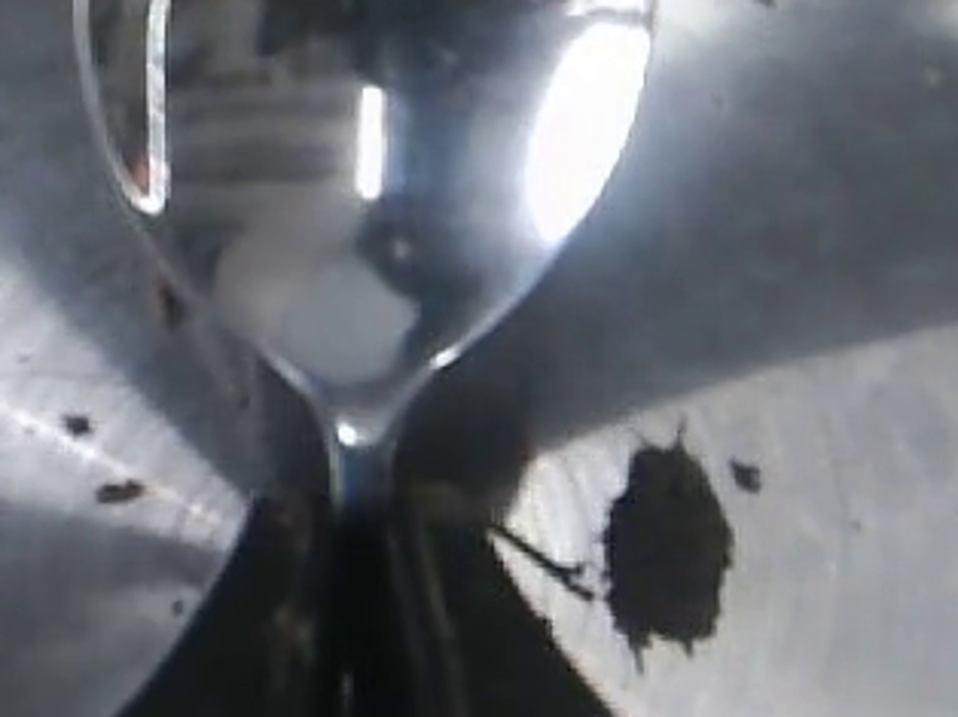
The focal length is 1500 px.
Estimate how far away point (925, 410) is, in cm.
12.9
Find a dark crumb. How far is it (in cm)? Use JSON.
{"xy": [666, 535], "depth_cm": 13.1}
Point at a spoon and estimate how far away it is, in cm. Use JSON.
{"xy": [361, 120], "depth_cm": 10.6}
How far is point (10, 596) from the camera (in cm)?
13.1
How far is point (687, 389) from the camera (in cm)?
12.9
